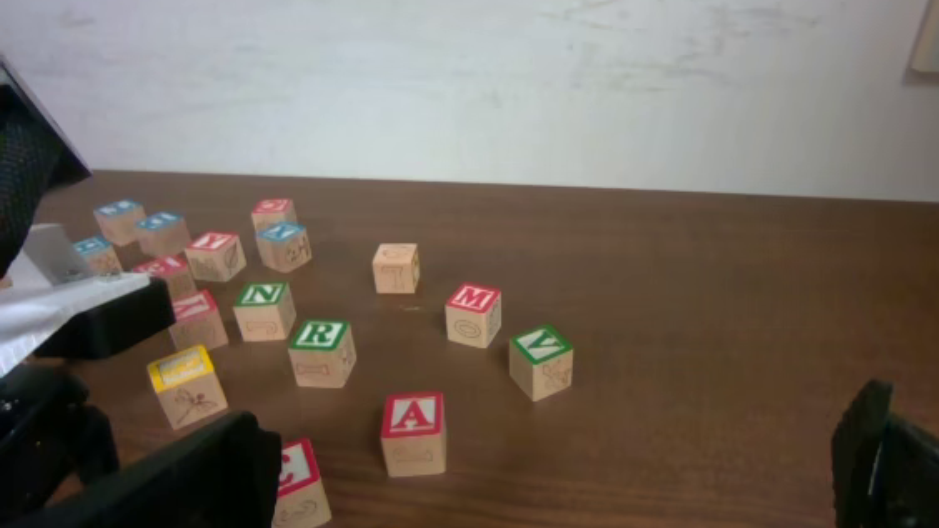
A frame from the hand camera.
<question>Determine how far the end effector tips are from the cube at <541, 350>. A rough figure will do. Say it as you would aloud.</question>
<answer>Twenty-four centimetres</answer>
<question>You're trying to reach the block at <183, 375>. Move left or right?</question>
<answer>Left</answer>
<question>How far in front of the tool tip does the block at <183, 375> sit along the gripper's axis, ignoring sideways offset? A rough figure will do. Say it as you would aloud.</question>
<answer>Eighteen centimetres</answer>
